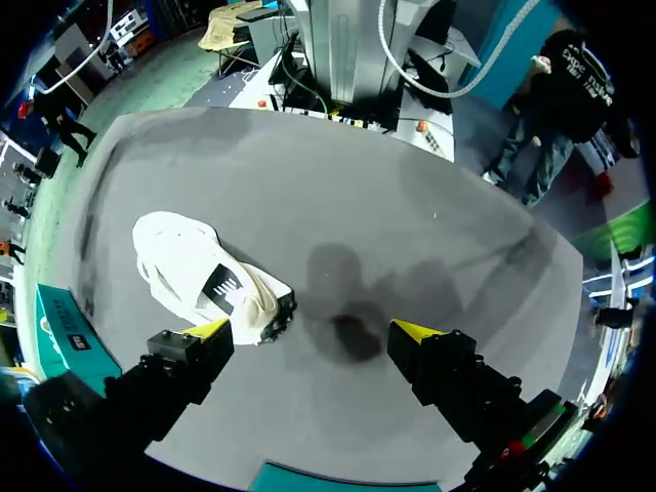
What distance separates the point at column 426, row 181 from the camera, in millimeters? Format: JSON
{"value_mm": 314}

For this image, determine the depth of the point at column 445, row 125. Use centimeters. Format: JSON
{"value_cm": 58.7}

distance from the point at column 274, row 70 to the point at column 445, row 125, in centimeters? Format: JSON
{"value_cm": 66.5}

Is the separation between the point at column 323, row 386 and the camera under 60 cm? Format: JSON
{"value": true}

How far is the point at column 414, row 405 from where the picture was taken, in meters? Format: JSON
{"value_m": 0.238}

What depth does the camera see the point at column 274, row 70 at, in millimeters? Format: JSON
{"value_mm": 614}

